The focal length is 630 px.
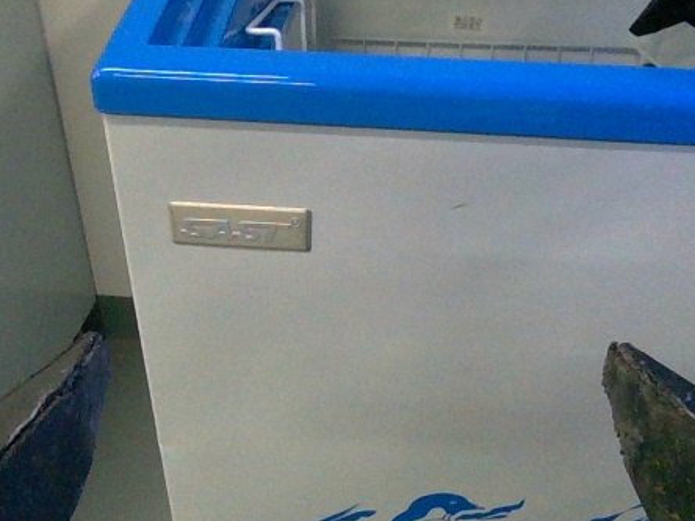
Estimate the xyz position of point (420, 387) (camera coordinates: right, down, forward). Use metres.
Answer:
(0.041, 0.071, 0.362)

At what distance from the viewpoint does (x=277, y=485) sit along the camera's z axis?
42.1 centimetres

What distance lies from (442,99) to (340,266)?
0.099 m

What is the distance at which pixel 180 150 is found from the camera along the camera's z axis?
28.6cm

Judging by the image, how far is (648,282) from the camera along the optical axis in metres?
0.316

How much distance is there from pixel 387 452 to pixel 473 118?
223mm

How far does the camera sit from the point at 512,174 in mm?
285

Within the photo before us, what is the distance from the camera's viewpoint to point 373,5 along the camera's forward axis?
2.413ft

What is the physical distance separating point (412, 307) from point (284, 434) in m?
0.127

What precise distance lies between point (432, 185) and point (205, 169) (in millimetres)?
106

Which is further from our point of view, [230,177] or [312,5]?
[312,5]

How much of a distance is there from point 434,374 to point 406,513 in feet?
0.433

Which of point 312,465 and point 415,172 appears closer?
point 415,172

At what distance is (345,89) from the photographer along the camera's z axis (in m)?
0.263

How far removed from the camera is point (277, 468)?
0.411 metres

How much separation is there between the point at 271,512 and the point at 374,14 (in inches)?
22.30

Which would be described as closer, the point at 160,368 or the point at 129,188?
the point at 129,188

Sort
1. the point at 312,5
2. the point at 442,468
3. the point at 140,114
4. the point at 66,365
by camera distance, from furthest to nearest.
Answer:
the point at 312,5 > the point at 442,468 > the point at 140,114 > the point at 66,365

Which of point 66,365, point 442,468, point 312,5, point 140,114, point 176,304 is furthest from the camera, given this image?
point 312,5

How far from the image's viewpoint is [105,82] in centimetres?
26.6

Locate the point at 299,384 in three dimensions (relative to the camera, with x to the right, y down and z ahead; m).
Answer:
(-0.028, 0.071, 0.366)

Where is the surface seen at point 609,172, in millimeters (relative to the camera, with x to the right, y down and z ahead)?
(116, -39, 283)

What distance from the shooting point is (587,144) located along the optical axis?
0.275m
